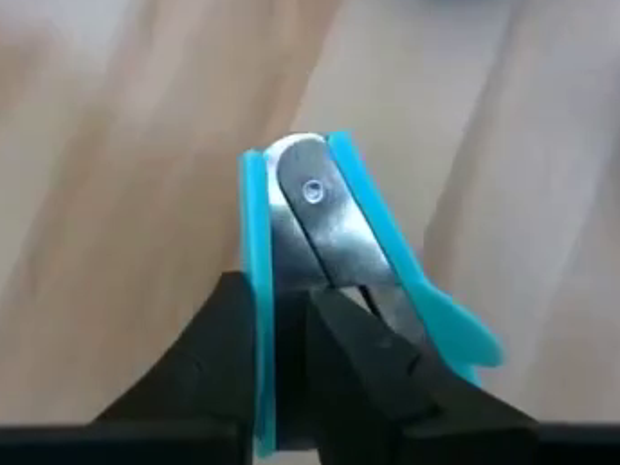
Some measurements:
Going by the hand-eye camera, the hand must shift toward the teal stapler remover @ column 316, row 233 up.
